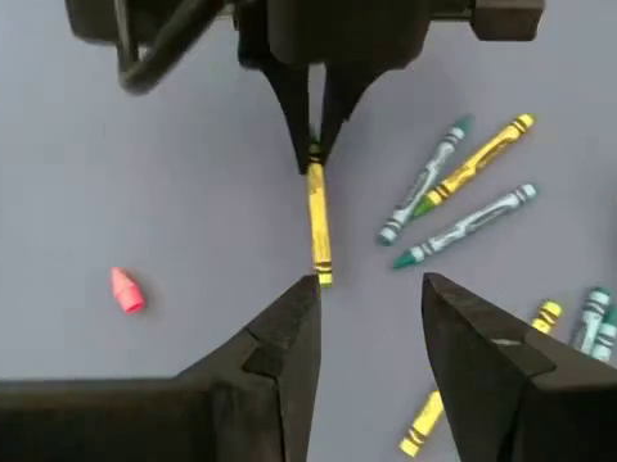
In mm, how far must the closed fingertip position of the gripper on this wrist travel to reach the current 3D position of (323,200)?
124

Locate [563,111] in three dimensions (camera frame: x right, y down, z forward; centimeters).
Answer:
(15.0, -7.1, 23.7)

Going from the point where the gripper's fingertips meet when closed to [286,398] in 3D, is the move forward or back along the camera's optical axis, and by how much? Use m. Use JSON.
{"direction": "back", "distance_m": 0.041}

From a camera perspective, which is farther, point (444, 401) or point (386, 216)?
point (386, 216)

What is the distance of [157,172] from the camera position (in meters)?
0.251

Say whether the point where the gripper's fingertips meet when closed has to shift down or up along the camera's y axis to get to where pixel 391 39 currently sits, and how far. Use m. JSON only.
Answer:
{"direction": "up", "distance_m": 0.073}

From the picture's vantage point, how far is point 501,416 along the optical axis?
0.066 meters

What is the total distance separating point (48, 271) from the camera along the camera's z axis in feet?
0.799

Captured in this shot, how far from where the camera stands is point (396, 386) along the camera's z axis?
0.212 meters

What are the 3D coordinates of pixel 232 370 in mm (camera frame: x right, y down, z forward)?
(-11, 20, 62)

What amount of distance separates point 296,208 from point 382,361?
0.095 metres

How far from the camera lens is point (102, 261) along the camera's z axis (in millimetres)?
242

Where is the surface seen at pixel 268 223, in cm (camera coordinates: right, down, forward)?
(-2.2, -0.4, 23.8)

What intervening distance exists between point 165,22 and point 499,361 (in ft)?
0.500

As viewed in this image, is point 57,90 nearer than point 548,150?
No

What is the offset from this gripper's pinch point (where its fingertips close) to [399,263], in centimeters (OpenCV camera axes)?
(3.2, 0.0, 11.5)

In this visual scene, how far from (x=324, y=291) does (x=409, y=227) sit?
0.059 metres

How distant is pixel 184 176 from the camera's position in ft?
0.817

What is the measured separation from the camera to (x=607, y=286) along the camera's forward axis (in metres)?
0.213

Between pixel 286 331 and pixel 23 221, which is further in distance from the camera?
pixel 23 221

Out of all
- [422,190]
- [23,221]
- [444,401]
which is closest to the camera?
[444,401]

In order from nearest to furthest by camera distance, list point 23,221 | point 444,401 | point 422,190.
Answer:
point 444,401
point 422,190
point 23,221

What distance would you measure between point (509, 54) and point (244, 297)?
21.4 cm

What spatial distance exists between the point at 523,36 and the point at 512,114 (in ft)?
0.268

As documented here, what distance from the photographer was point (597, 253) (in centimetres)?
21.8

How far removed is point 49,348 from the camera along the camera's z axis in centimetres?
23.4

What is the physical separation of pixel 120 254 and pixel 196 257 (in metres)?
0.044
